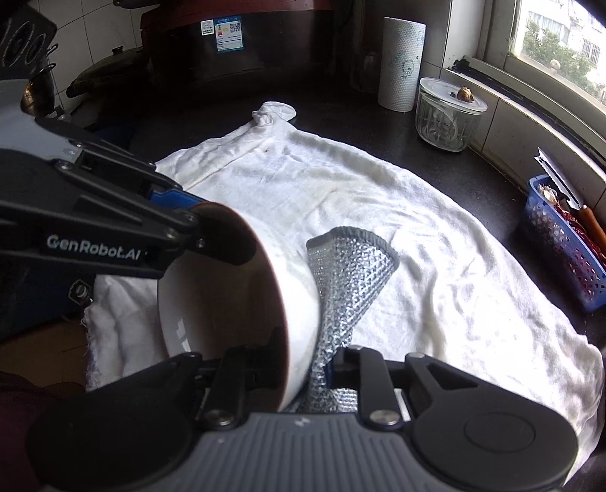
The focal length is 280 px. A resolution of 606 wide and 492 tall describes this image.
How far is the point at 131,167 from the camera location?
0.125 meters

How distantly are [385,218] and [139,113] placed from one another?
547mm

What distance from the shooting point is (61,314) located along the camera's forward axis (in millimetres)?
826

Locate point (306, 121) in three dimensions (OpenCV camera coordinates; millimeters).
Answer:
(7, -220, 385)

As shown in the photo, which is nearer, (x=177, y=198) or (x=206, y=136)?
(x=177, y=198)

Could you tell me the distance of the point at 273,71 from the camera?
425 millimetres

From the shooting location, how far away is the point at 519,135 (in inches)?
10.76

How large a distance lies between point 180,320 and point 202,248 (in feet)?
0.142

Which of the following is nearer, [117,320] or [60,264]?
[60,264]

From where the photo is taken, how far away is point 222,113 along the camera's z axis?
0.411 metres

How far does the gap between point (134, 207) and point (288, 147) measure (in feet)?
0.913

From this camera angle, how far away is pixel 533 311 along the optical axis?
182mm

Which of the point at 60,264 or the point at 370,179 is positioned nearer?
the point at 60,264

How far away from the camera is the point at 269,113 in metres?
0.342

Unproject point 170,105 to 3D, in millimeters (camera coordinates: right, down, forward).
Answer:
(-256, -317, 442)

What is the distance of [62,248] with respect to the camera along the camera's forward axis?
0.202 ft

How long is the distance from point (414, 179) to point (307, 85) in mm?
360

